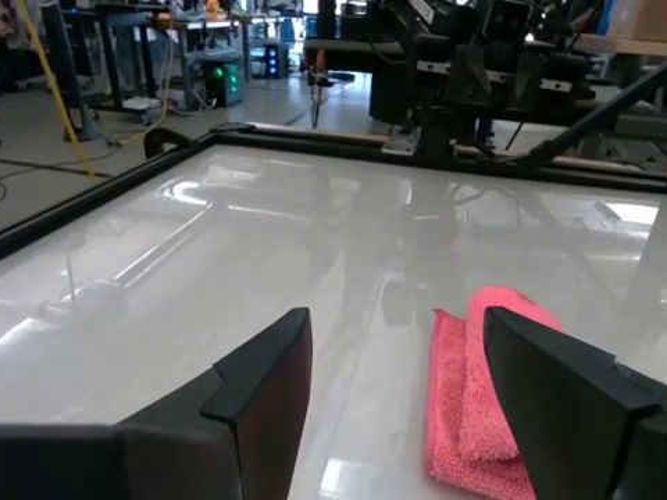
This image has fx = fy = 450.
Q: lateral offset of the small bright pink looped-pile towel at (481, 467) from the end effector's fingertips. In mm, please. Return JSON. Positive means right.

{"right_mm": 56}

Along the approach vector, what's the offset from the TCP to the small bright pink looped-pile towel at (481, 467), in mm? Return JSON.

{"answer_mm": 87}

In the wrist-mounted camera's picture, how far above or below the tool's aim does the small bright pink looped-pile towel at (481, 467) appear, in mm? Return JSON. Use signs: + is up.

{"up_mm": -130}

